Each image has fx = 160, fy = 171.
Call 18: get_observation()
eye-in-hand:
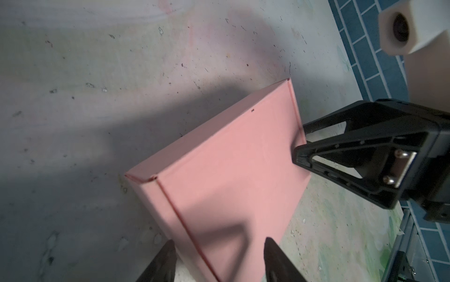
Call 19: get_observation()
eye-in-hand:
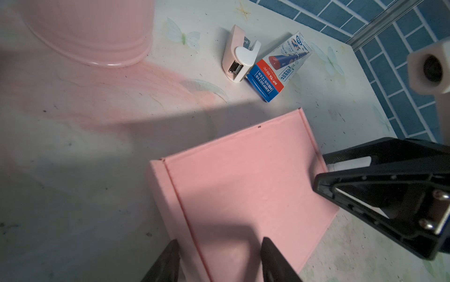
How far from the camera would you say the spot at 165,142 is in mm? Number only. 140
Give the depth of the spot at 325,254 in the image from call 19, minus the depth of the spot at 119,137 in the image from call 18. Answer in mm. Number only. 64
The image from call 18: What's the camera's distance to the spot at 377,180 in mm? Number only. 126
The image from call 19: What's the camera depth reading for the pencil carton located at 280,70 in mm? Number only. 234
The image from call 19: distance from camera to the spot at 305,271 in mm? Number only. 167
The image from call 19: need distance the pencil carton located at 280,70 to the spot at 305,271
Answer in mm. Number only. 240
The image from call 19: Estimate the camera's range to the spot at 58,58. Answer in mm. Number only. 122
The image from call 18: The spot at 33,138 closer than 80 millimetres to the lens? No.
